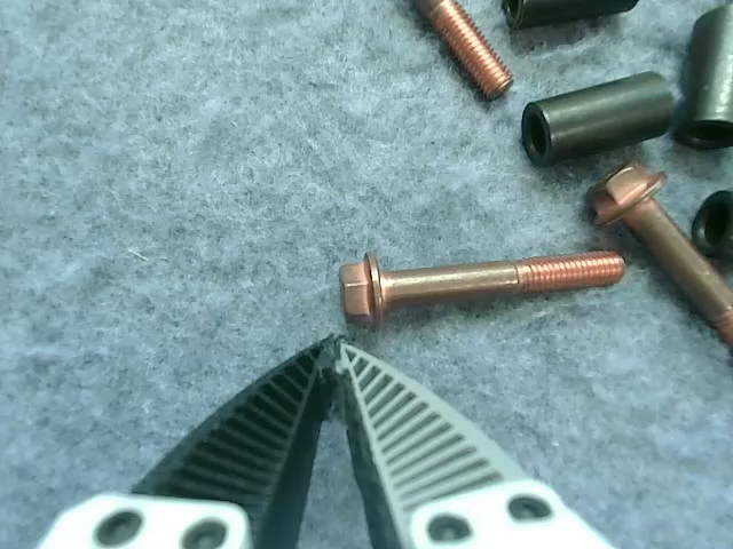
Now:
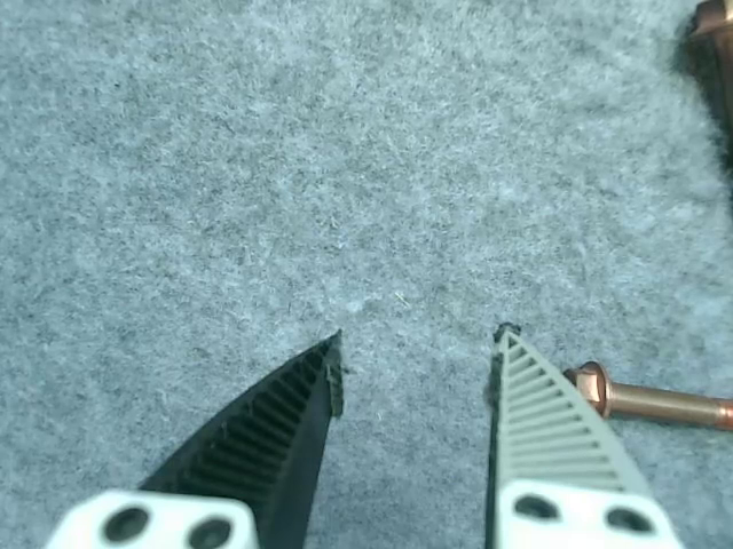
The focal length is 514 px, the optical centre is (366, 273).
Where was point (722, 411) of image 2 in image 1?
[526, 268]
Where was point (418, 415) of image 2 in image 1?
[194, 393]
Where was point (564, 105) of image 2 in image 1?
[250, 19]
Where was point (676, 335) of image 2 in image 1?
[451, 209]
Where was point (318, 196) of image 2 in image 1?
[23, 170]
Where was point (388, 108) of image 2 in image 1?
[78, 65]
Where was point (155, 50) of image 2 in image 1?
out of view
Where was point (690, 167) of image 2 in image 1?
[394, 44]
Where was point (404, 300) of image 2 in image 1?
[141, 255]
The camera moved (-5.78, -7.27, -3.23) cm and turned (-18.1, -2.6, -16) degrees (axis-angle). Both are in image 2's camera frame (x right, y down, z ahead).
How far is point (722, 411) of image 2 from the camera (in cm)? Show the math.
In image 1: (526, 268)
Lens distortion: small
Without the rotation = (526, 268) rotated by (18.1, 2.6, 16) degrees = (577, 152)
Parallax in y = 152 - 411 = -259 px
Pixels from centre = 152 - 273 = -121 px
Depth = (focal length × move down - pixels from centre × move ahead) / parallax = (514 × (-7.27) - (-121) × (-3.23)) / (-259) = (-3736.78 - 390.83) / (-259) = -4127.61 / (-259) = 15.9 cm
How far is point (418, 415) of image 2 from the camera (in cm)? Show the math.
In image 1: (194, 393)
Lens distortion: small
Without the rotation = (194, 393) rotated by (18.1, 2.6, 16) degrees = (218, 182)
Parallax in y = 182 - 415 = -233 px
Pixels from centre = 182 - 273 = -91 px
Depth = (focal length × move down - pixels from centre × move ahead) / parallax = (514 × (-7.27) - (-91) × (-3.23)) / (-233) = (-3736.78 - 293.93) / (-233) = -4030.71 / (-233) = 17.3 cm
